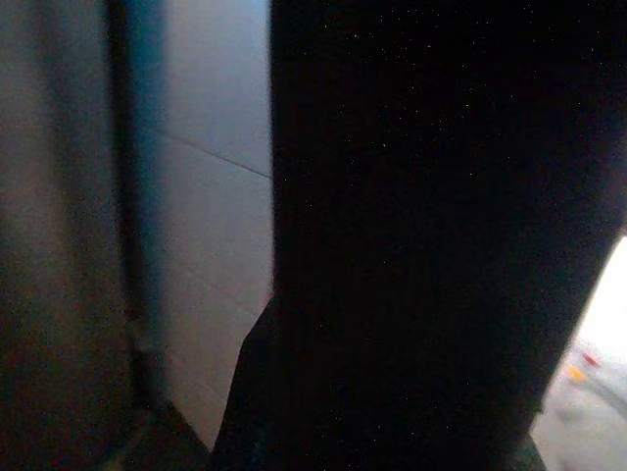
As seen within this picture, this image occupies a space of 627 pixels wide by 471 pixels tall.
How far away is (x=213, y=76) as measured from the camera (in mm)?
539

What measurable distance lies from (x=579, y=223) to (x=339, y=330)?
0.122 feet

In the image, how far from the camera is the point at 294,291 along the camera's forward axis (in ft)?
0.198

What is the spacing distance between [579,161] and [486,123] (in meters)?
0.013

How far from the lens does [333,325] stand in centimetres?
6.1

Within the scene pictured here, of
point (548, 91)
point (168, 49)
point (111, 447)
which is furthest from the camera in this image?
point (111, 447)

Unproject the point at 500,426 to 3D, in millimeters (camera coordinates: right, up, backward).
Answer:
(30, -31, -64)

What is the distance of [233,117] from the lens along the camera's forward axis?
53.8cm

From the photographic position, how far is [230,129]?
54.7 cm

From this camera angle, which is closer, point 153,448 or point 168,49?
point 168,49

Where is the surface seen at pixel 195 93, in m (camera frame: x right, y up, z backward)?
(-0.169, 0.197, -0.568)

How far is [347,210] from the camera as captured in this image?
5.7cm

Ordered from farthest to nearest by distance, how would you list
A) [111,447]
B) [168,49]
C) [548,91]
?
[111,447] > [168,49] > [548,91]

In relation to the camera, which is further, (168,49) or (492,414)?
(168,49)

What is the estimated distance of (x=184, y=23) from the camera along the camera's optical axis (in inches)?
21.36

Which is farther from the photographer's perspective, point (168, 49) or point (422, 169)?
point (168, 49)

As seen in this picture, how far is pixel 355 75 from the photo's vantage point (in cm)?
5.3

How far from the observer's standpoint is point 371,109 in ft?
0.175

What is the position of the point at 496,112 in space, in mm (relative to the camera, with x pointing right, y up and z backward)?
(24, 16, -52)

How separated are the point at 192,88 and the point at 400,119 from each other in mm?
579

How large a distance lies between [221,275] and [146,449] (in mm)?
503

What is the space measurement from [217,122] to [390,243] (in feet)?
1.787
